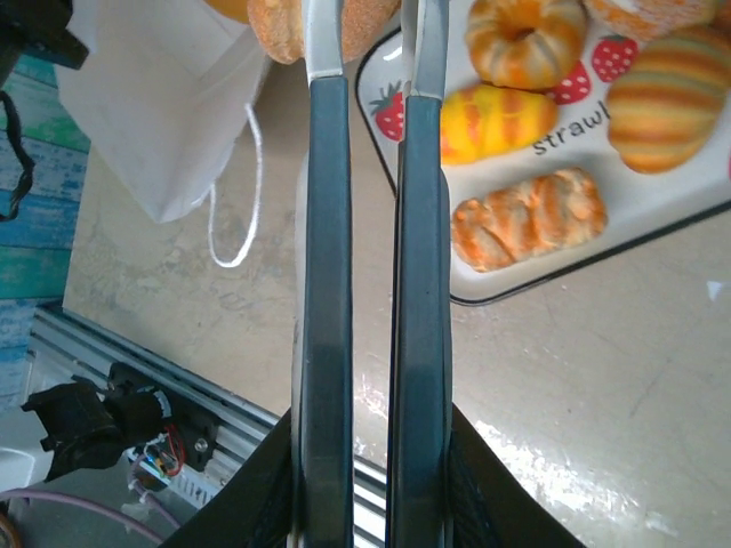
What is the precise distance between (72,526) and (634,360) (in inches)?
29.99

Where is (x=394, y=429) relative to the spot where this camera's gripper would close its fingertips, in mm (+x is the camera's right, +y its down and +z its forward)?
(4, -5, -18)

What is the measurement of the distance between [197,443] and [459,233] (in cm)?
39.9

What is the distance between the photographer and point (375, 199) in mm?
436

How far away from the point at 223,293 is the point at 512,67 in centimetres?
38.1

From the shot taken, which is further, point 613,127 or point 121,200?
point 121,200

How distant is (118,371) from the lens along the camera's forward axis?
1.971ft

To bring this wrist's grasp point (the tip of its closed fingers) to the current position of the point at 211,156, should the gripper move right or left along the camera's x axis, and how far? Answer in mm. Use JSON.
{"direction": "left", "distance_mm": 126}

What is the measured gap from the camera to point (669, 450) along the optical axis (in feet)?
1.06

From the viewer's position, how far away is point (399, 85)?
0.42 metres

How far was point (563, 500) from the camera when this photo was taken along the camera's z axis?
35.4 centimetres

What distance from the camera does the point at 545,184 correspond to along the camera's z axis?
12.83 inches

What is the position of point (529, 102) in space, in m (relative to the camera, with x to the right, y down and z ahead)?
(0.127, -0.132, 0.346)

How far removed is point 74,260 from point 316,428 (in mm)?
729

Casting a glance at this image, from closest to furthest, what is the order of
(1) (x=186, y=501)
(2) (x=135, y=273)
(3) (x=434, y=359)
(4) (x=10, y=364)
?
(3) (x=434, y=359)
(1) (x=186, y=501)
(2) (x=135, y=273)
(4) (x=10, y=364)

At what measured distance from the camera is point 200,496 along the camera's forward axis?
0.53 meters

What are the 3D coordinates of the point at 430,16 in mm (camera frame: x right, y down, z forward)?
(13, -51, 89)

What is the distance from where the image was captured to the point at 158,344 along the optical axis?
0.57m

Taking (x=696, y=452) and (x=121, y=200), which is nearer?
(x=696, y=452)

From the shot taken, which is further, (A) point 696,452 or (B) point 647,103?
(A) point 696,452

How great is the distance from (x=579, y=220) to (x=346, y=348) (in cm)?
28.8

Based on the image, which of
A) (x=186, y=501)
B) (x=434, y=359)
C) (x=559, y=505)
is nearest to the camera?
(x=434, y=359)

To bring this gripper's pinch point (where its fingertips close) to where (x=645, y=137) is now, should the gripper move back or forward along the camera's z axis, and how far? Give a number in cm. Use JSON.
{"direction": "forward", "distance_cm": 20.0}

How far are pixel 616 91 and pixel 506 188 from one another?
0.10m

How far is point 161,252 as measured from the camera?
57.7cm

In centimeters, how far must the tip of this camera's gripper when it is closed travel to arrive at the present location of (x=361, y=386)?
35.3

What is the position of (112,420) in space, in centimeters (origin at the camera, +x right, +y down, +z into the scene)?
(-26.8, 15.8, 47.0)
